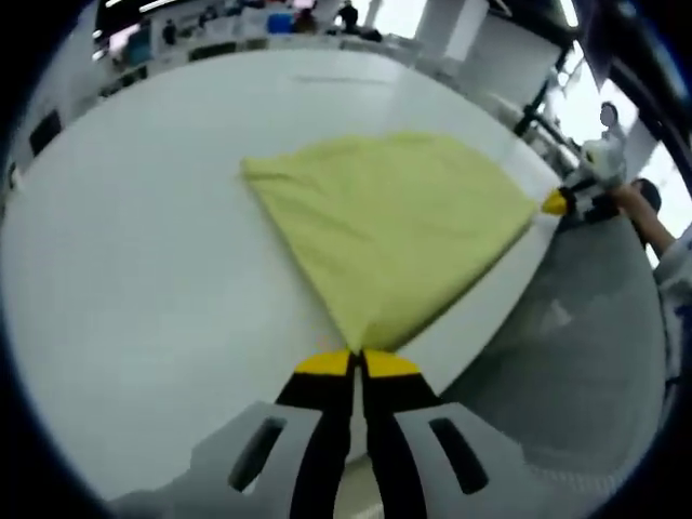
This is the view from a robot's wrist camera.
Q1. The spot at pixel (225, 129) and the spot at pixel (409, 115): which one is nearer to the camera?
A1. spot at pixel (225, 129)

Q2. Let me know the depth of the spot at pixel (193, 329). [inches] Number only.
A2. 4.8

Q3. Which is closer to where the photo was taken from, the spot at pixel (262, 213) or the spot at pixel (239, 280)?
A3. spot at pixel (239, 280)

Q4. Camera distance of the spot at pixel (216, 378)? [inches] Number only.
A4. 4.3

